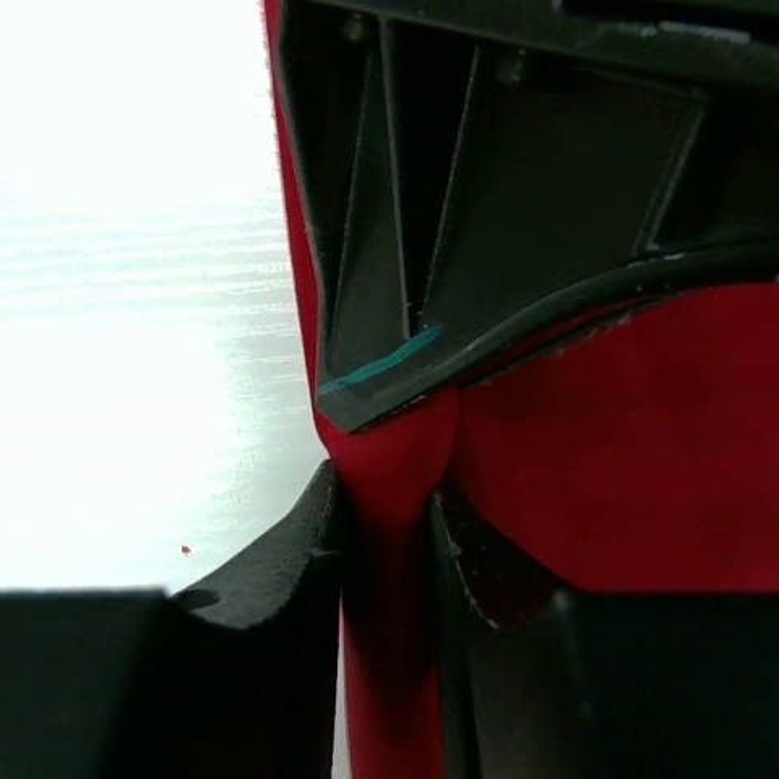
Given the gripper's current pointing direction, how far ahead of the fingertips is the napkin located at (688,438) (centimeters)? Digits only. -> 1.3
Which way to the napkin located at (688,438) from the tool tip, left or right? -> right
